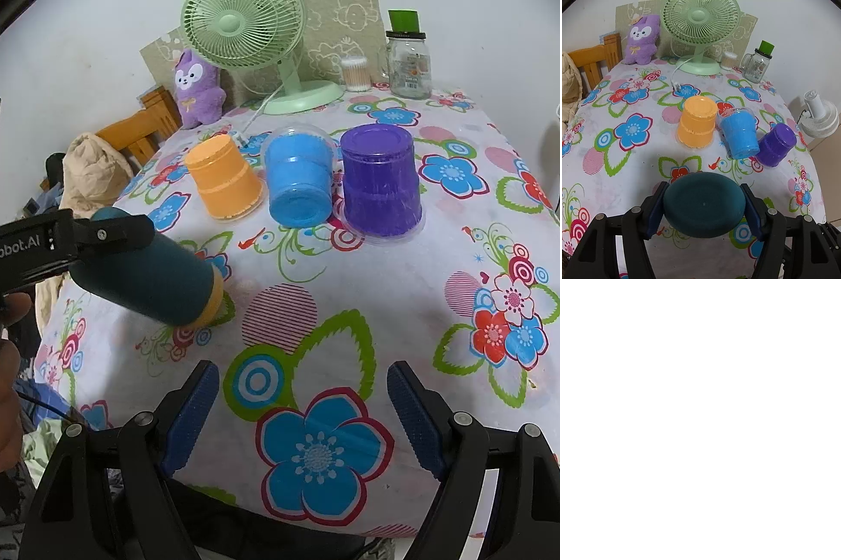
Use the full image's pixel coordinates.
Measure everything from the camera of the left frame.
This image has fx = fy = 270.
Input: So how far away from us is the tilted teal cup at column 149, row 280 in this picture?
Output: 0.148 metres
Input: So how far away from us is the spot at pixel column 354, row 223 in this picture?
Output: 0.209 metres
Input: So how far away from us is the spot at pixel column 87, row 240 in this picture?
Output: 0.096 metres
